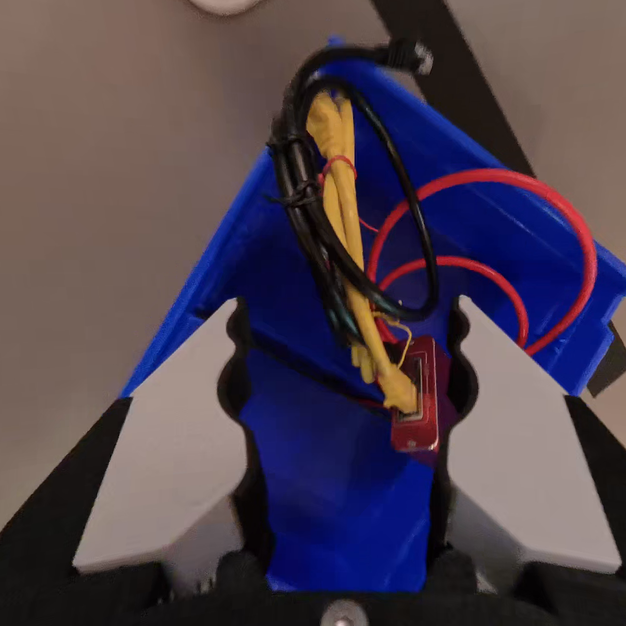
depth at pixel (240, 2): 28.4 cm.
depth at pixel (271, 427): 31.0 cm.
depth at pixel (473, 121): 30.8 cm.
depth at pixel (514, 94): 30.9 cm.
